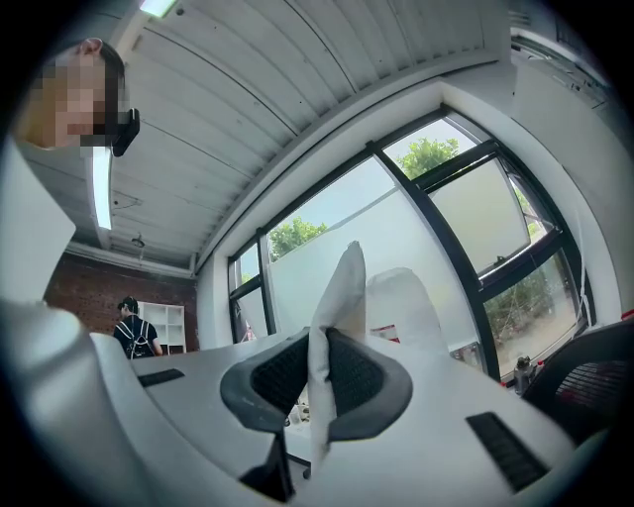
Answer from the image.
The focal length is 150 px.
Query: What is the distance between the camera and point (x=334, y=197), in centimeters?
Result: 147.4 centimeters
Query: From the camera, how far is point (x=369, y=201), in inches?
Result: 48.9 inches
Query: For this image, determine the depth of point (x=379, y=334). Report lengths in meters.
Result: 0.450 meters
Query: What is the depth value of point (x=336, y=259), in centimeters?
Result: 130.1 centimeters
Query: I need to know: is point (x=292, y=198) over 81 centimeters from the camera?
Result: yes
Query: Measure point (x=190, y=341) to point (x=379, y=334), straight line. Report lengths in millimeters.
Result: 3203 millimeters
